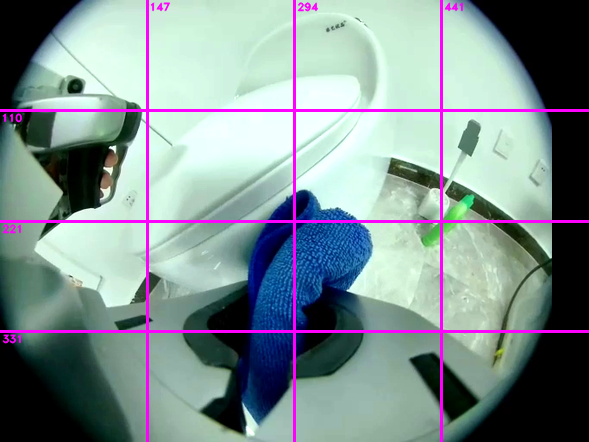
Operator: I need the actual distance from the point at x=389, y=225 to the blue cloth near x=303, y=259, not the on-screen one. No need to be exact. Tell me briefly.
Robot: My estimate is 22 inches.
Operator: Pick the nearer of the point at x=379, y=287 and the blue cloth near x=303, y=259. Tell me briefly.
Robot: Closer: the blue cloth near x=303, y=259
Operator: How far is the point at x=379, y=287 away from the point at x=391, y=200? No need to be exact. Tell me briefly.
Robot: Approximately 15 inches.
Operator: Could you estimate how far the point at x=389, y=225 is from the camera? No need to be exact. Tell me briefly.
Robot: 17 inches or so.
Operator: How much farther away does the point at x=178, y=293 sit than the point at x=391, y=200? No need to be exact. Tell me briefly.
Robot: It's 3 inches deeper.
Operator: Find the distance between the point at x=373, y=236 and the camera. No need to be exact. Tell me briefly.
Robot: 17 inches.
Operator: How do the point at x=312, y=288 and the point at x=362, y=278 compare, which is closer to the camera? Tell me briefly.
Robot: The point at x=312, y=288 is closer.
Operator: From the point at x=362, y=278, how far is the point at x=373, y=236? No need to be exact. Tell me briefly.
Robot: 7 inches or so.
